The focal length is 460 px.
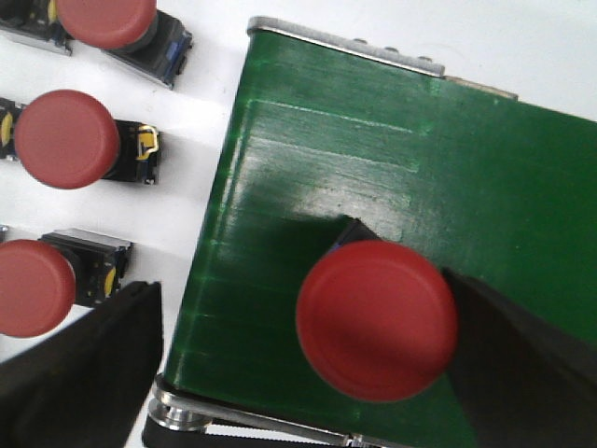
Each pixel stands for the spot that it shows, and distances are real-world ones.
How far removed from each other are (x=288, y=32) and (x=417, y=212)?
89 mm

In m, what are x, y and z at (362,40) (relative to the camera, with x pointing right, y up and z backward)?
(0.035, 0.089, -0.252)

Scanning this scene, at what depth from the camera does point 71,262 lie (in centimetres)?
19.9

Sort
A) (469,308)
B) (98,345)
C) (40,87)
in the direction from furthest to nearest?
(40,87) > (469,308) > (98,345)

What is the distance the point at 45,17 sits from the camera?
0.687 ft

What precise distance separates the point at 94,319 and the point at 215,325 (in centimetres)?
10.0

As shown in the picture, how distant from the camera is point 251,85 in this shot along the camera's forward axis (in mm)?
184

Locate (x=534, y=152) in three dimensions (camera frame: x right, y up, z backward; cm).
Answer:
(9.6, 2.1, -18.8)

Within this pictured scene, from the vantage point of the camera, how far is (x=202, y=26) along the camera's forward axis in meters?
0.249

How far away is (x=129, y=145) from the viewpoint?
209mm

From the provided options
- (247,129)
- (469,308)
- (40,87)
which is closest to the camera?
(469,308)

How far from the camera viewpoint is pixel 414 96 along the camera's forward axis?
0.608 feet

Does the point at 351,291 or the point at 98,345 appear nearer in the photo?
the point at 98,345

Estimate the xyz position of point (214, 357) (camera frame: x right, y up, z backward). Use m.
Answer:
(-0.034, -0.062, -0.185)

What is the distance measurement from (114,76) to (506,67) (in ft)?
0.705

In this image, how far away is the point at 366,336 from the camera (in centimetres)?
10.6

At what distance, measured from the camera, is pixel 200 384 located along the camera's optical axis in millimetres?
185

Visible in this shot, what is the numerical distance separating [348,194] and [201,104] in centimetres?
11.0

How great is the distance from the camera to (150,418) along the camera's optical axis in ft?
0.613

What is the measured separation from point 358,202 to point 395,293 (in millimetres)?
82

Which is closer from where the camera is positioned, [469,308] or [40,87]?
[469,308]

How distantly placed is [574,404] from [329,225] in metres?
0.122

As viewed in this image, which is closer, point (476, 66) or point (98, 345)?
point (98, 345)
